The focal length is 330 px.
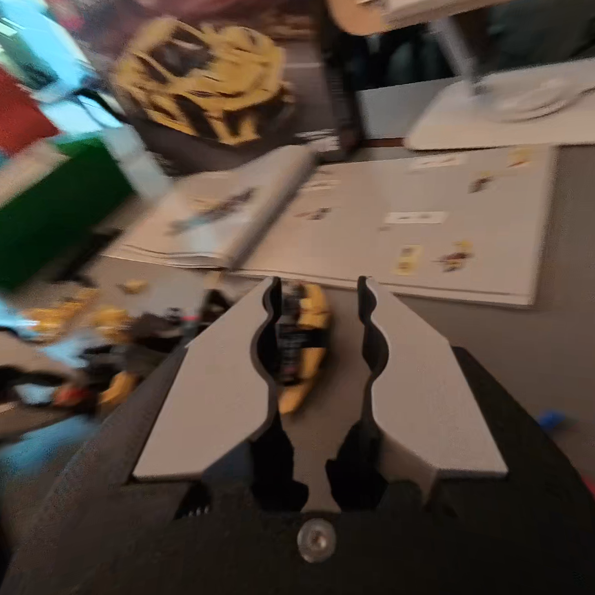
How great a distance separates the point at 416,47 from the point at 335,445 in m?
2.188

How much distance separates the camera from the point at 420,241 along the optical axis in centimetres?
27.4

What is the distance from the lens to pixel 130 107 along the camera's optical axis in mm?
545

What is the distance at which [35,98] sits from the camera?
127.2 cm

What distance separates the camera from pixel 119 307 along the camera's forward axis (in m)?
0.394

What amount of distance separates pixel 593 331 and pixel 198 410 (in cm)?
21.7

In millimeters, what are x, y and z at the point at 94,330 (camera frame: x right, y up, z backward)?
(-221, -38, -381)

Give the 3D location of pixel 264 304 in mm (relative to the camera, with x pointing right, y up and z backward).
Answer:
(-11, -3, -114)

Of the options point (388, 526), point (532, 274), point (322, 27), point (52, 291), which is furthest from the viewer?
point (52, 291)

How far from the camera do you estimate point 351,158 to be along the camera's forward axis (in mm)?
419

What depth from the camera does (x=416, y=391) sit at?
0.076 meters

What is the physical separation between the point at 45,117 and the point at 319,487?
1.616 m

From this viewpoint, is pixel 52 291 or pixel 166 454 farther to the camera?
pixel 52 291

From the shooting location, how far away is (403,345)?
9.2cm

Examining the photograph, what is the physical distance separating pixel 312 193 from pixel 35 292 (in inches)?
16.93

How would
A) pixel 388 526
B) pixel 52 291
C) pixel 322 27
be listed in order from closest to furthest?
pixel 388 526, pixel 322 27, pixel 52 291

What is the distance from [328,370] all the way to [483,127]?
31.8 cm

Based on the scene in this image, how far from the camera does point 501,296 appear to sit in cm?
20.9

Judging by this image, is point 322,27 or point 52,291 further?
point 52,291

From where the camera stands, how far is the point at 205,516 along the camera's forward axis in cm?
5.2

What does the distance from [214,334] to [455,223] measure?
245 mm

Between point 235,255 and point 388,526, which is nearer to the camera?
point 388,526

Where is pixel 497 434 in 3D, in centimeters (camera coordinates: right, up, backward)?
(4.2, -2.9, -6.5)
